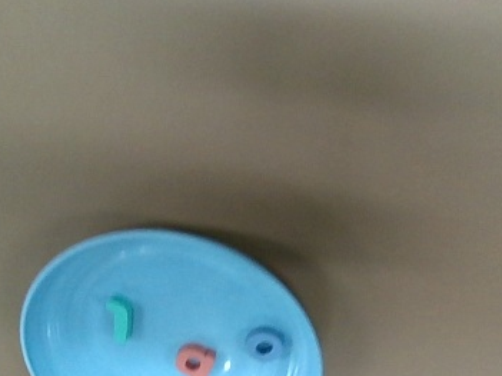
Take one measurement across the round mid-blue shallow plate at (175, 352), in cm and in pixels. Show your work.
Physical size: about 19.5 cm
Opposite edges: (23, 350), (319, 350)
Size in pixels = 319 - 23 = 296 px
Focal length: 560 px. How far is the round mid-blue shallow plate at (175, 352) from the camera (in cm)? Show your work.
Depth = focal length * physical size / size in pixels = 560 * 19.5 / 296 = 36.9 cm
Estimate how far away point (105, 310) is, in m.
0.368
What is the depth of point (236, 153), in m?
0.312
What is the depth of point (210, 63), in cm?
28.8
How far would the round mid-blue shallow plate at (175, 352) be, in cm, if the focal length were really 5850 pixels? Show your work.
Depth = focal length * physical size / size in pixels = 5850 * 19.5 / 296 = 385.4 cm
